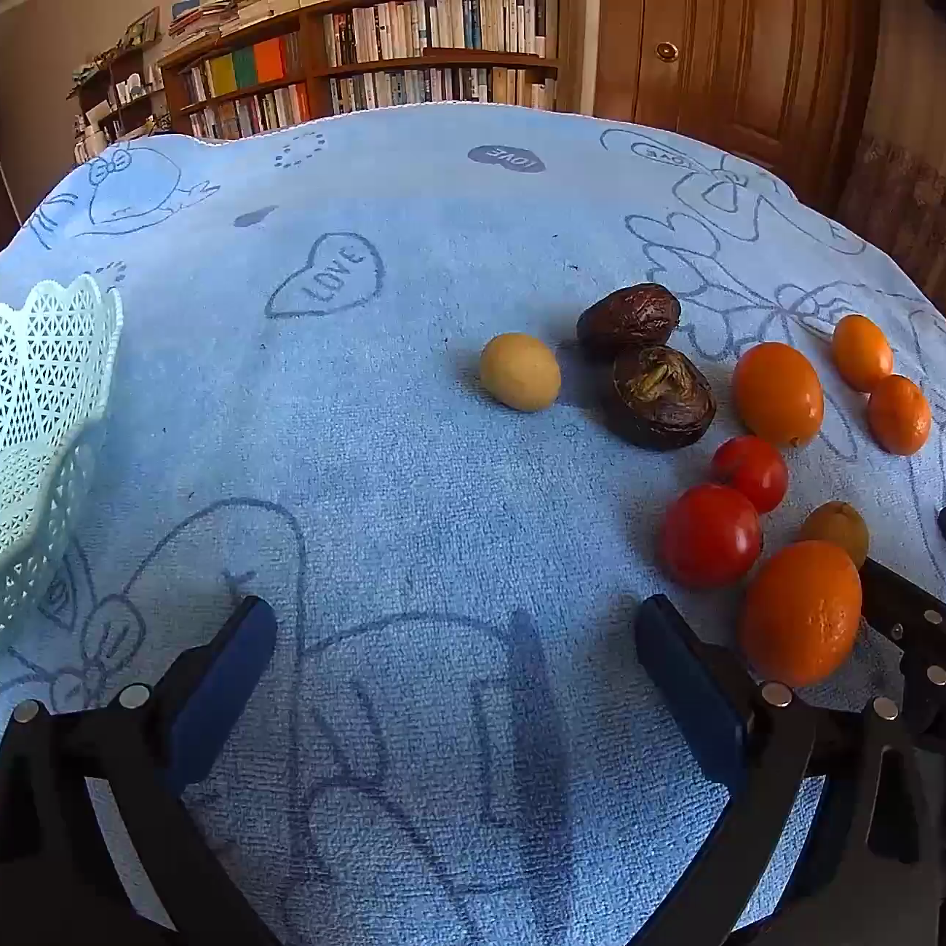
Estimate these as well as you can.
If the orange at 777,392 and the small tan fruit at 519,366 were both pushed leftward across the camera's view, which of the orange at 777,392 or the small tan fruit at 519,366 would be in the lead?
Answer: the small tan fruit
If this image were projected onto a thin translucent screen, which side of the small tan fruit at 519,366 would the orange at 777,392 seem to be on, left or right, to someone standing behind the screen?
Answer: left
